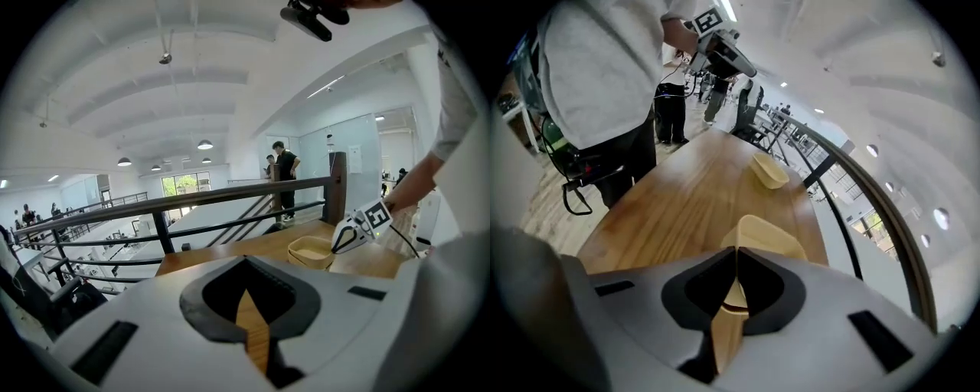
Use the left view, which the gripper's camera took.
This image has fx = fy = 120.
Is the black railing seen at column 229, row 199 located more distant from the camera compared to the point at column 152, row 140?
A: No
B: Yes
A
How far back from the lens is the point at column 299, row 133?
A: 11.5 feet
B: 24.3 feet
A
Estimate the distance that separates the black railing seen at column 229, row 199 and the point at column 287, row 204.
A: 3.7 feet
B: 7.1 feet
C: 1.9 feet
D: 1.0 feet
B
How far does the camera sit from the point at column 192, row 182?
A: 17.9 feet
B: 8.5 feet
A
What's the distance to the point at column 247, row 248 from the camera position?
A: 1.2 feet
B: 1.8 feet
B
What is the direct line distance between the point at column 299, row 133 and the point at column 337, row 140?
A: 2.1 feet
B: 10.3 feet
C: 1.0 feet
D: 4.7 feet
D
